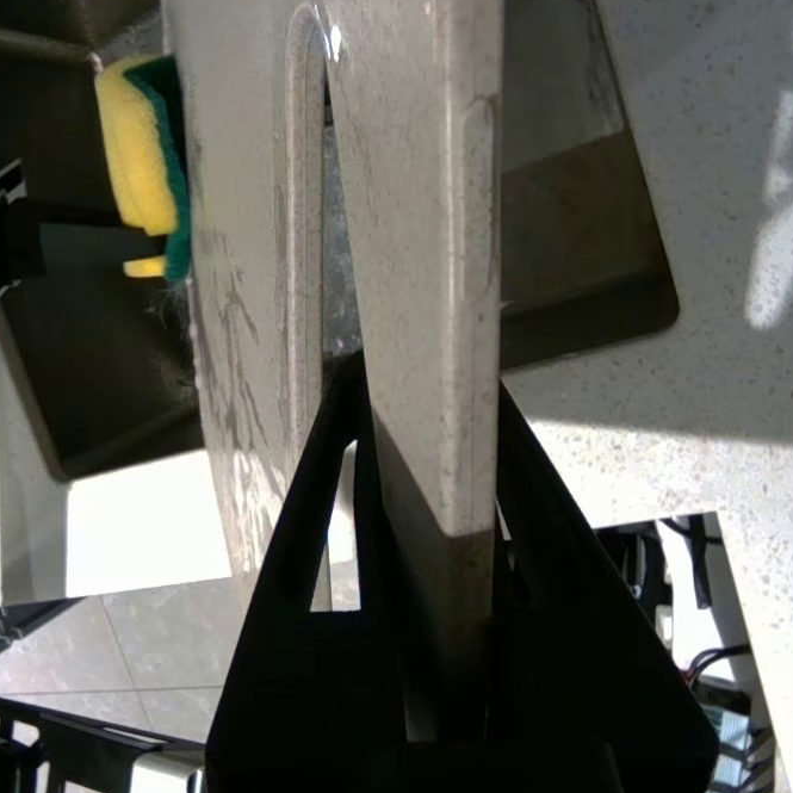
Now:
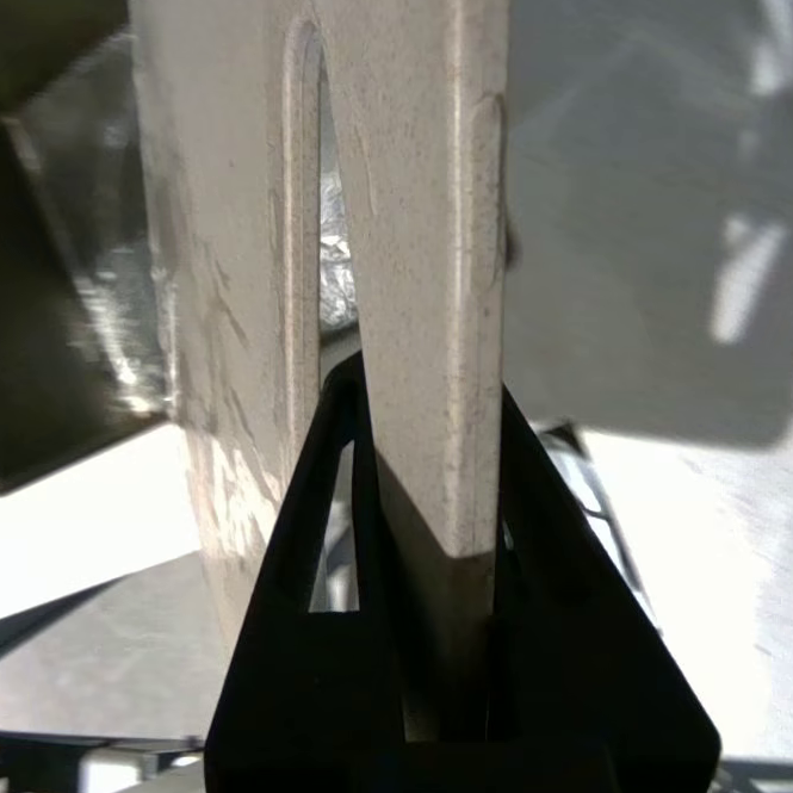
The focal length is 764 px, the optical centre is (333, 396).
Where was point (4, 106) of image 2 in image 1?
[90, 41]
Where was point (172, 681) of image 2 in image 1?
[216, 617]
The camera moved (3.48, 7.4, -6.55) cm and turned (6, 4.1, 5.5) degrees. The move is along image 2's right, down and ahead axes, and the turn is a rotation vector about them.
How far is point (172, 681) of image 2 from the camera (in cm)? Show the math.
Same point in image 1: (216, 617)
Lens distortion: small
Without the rotation = (216, 617) rotated by (-6, -4.1, -5.5) degrees = (181, 724)
Parallax in y = 724 - 681 = 43 px
Pixels from centre = 724 - 396 = 328 px
Depth = (focal length * move down - pixels from centre * move ahead) / parallax = (764 * 7.4 - 328 * (-6.55)) / 43 = (5653.6 - (-2148.4)) / 43 = 7802 / 43 = 181.4 cm
